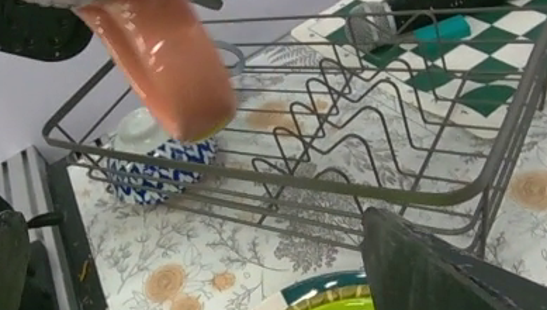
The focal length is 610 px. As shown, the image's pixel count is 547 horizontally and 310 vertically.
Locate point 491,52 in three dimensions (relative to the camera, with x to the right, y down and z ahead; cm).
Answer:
(20.4, -9.7, 60.5)

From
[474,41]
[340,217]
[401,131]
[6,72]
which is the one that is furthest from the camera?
[6,72]

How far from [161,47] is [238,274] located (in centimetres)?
42.2

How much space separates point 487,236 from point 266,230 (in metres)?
0.177

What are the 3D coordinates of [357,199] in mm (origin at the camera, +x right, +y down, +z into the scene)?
(68, 37, 519)

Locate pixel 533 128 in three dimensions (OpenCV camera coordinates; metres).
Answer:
(0.207, -0.021, 0.519)

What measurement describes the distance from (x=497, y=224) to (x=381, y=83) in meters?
0.211

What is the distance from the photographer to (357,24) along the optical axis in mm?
652

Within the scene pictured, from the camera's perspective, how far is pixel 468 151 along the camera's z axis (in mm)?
523

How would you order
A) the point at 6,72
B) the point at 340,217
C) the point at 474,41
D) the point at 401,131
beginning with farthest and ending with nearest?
the point at 6,72, the point at 474,41, the point at 401,131, the point at 340,217

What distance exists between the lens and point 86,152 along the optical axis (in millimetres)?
509

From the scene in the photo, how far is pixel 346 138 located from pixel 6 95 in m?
0.437

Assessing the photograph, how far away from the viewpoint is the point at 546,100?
538 millimetres

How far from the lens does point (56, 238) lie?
0.607 metres

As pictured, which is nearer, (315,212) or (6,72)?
(315,212)

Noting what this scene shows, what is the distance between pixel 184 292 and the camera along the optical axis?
50.7cm

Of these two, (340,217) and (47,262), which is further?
(47,262)

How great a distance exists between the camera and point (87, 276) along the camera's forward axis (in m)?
0.564

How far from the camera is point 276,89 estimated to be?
0.686 metres

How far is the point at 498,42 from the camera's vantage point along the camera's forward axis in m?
0.612

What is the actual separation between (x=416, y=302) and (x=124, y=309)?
44.1 cm

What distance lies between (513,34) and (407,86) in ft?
0.370

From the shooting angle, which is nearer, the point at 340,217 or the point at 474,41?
the point at 340,217
